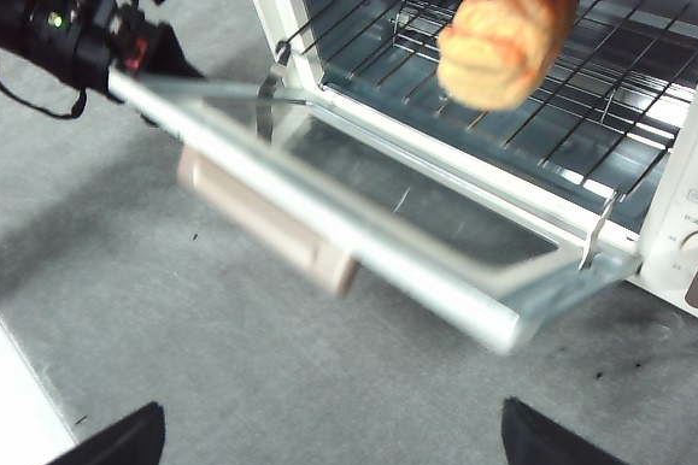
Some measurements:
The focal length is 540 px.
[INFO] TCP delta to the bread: Right by 8.6 cm, then up by 8.7 cm, then forward by 20.5 cm
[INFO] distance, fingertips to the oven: 29.7 cm
